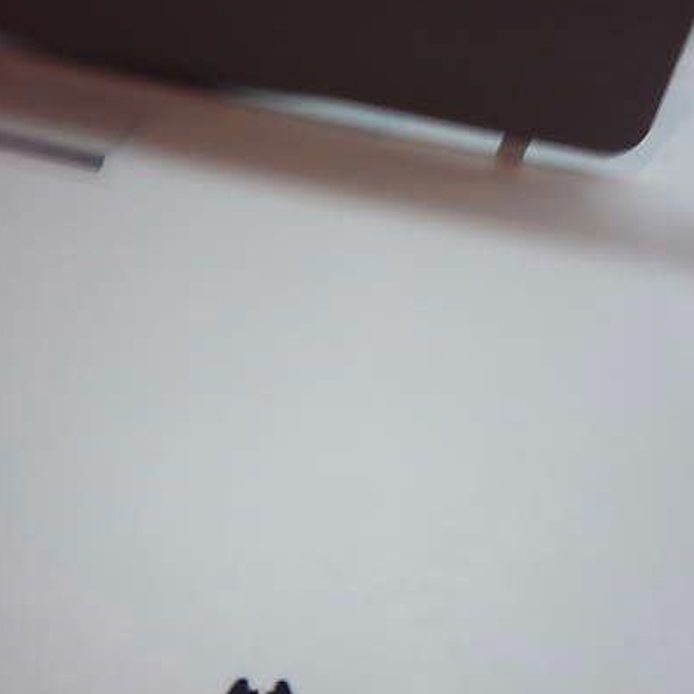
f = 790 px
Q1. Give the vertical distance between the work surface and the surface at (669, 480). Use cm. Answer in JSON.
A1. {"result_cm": 0.0}

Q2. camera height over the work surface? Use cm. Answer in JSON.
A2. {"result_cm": 37.0}

